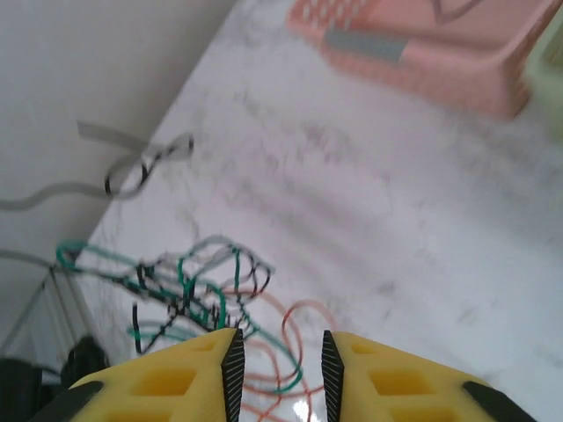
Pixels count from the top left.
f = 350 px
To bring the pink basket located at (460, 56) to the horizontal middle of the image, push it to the left.
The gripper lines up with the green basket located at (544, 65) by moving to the right.
